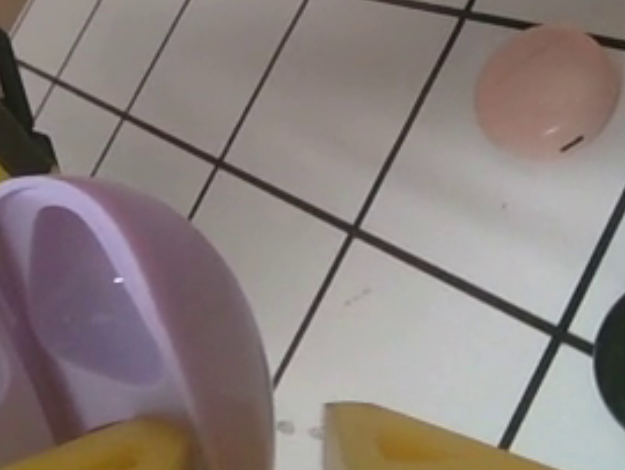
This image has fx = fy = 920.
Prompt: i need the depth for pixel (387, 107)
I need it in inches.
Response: It's roughly 15.2 inches from the lens.

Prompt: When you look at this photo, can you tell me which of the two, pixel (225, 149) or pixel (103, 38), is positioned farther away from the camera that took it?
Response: Farther: pixel (103, 38)

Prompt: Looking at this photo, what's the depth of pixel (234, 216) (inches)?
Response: 16.7 inches.

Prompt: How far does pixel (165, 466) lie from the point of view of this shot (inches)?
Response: Roughly 3.1 inches from the viewpoint.

